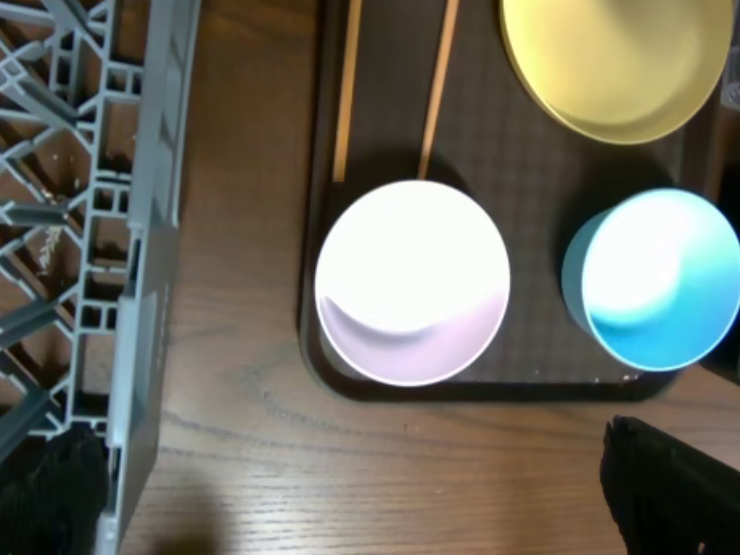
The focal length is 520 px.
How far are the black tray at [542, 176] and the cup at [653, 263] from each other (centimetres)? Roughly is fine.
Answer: 11 cm
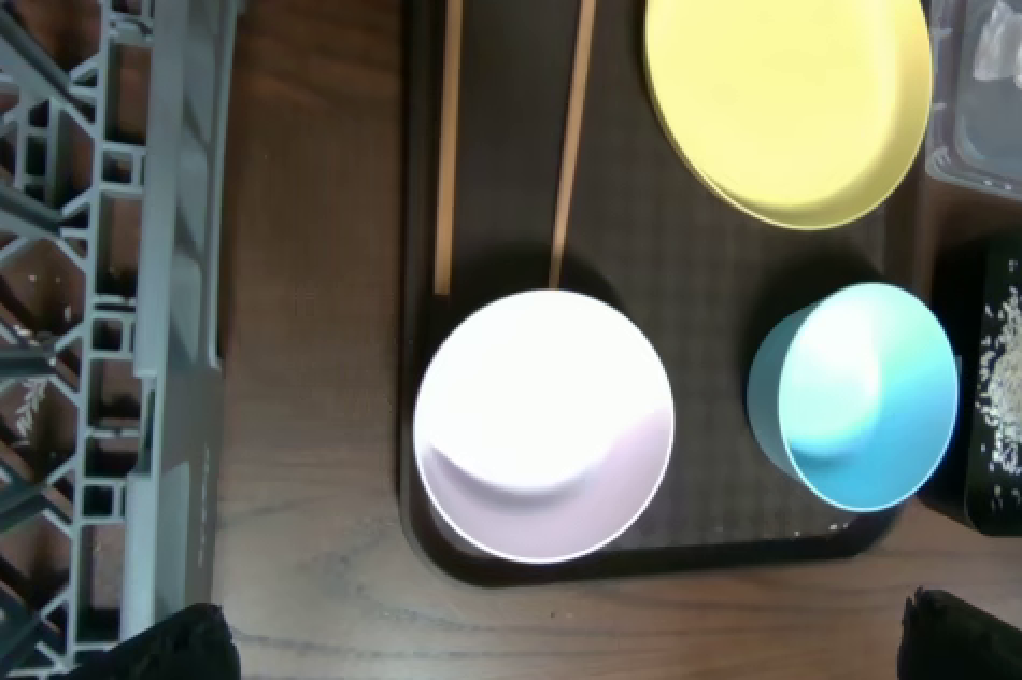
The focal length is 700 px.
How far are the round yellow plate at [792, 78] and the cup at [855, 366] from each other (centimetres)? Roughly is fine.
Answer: 17 cm
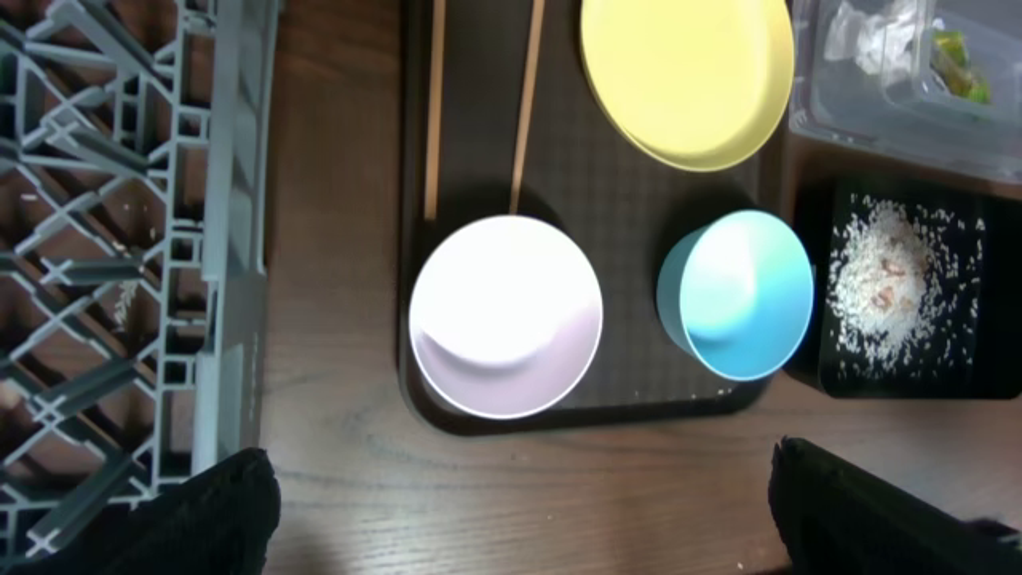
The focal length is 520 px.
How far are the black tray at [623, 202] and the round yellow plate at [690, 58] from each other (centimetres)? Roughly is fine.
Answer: 12 cm
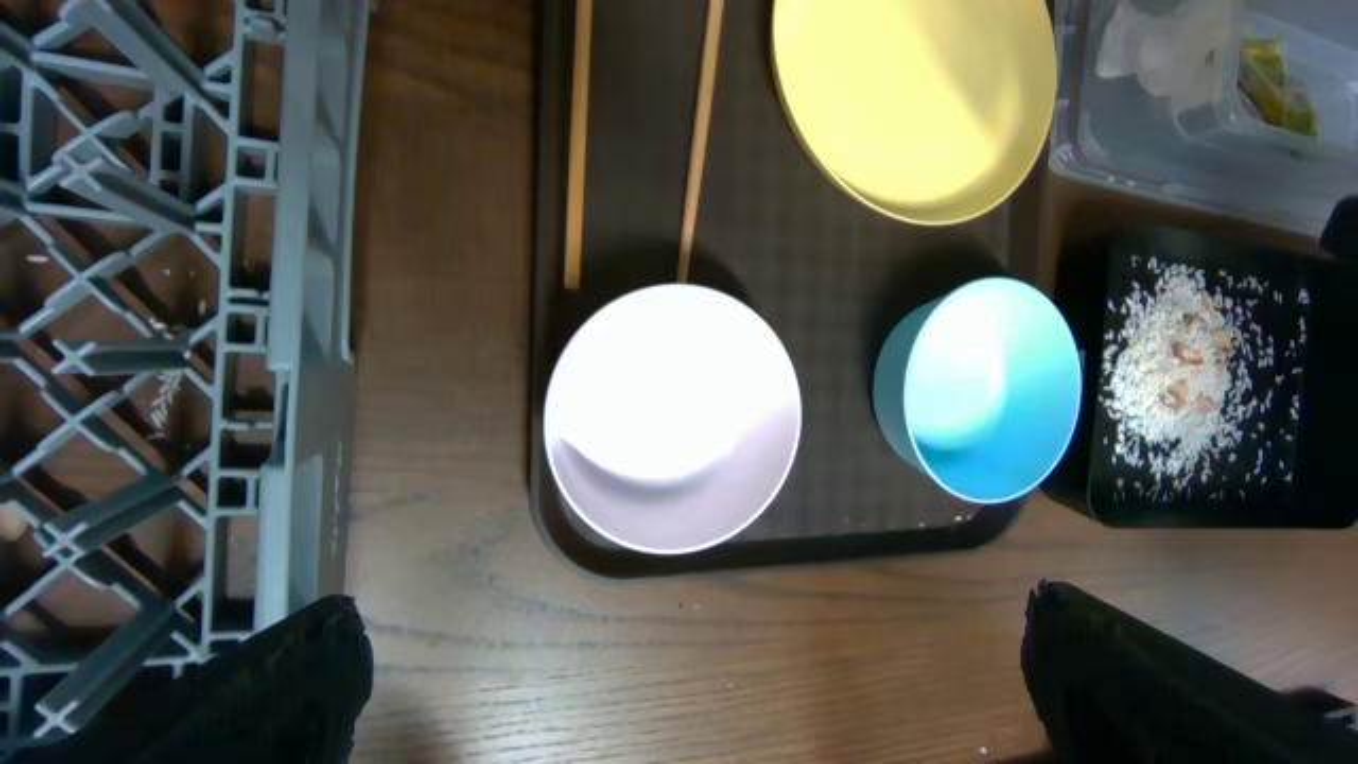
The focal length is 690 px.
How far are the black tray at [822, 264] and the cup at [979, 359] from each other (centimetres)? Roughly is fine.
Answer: 11 cm
